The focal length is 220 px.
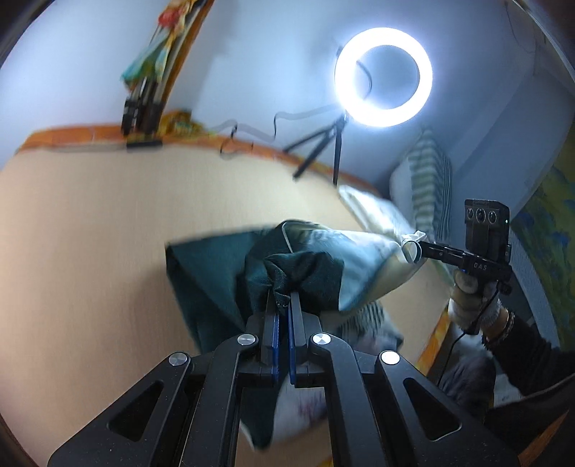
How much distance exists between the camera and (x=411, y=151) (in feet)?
2.53

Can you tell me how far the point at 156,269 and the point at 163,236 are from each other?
46 mm

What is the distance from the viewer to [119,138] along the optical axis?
0.938 feet

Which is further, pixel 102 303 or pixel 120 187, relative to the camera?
pixel 120 187

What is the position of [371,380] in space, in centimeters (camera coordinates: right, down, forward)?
(3.1, 5.1, 6.1)

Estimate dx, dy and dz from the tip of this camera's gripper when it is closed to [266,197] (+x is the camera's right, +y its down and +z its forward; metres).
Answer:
(-0.032, -0.103, 0.248)

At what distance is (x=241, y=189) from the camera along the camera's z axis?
359 millimetres

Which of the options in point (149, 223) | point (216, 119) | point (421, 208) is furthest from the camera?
point (421, 208)

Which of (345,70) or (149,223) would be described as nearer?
(149,223)

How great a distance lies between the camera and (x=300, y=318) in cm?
9.3

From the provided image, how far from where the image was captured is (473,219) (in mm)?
236

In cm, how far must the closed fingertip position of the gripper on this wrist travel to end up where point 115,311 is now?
14.7

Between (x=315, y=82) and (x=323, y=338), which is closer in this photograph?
(x=323, y=338)

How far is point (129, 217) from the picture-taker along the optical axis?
212 mm

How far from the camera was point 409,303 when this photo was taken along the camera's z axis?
378 mm

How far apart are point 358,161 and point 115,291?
0.82 m

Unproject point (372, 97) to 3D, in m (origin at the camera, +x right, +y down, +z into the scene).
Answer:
(0.204, -0.324, 0.411)

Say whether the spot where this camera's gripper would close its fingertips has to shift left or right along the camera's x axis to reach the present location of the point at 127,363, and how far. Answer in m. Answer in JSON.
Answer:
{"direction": "left", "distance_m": 0.121}

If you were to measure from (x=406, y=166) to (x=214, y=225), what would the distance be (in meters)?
0.85

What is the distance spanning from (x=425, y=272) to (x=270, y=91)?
24.16 inches

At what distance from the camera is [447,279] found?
1.962 feet

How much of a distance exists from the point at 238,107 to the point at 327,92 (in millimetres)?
233

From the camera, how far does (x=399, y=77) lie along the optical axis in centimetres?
38.8

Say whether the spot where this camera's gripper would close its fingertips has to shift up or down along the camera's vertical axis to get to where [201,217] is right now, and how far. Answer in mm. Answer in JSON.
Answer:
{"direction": "up", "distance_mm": 59}

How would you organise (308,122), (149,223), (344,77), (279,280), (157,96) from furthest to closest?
(308,122)
(344,77)
(157,96)
(149,223)
(279,280)

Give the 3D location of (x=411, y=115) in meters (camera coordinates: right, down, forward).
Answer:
(0.314, -0.300, 0.420)

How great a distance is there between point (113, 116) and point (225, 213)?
1.066ft
